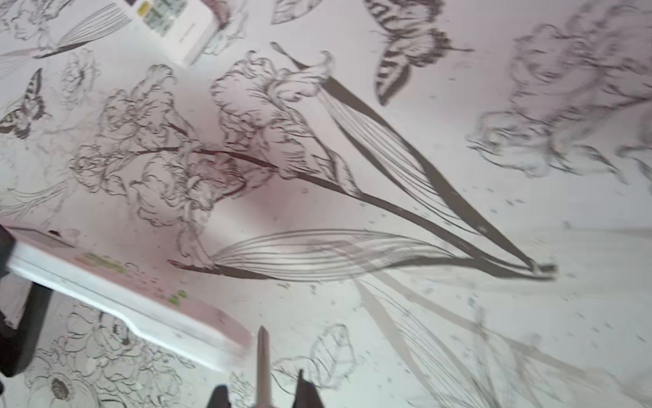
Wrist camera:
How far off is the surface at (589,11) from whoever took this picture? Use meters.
Somewhere near 0.271 meters.
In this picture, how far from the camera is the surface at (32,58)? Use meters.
Its depth is about 0.400 meters.
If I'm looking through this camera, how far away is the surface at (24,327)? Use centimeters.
Maybe 20.3 centimeters.
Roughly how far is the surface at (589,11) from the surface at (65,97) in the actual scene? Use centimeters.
About 45.6 centimeters.
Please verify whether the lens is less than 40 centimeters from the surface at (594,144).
Yep
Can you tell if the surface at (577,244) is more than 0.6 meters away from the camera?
Nope
